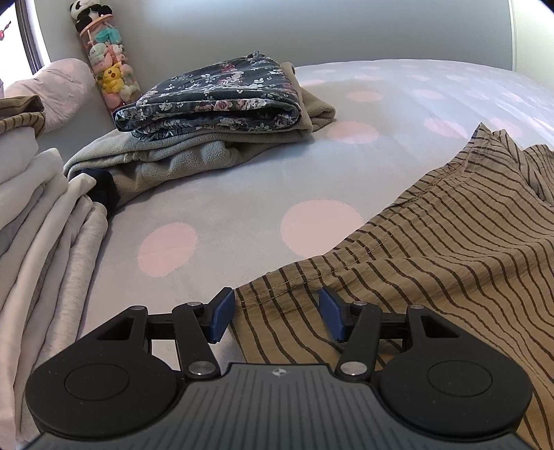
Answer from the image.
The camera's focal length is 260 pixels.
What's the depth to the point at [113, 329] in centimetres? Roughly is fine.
Approx. 7 centimeters
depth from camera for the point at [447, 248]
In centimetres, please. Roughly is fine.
Approx. 16 centimeters
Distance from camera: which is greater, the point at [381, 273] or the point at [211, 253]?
The point at [211, 253]
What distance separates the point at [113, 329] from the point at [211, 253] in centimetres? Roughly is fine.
Approx. 15 centimeters
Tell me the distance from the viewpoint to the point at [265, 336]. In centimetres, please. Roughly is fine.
Approx. 13 centimeters
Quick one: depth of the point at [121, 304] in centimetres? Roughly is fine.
Approx. 20 centimeters
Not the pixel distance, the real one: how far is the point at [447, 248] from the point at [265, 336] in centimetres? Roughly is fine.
Approx. 14 centimeters
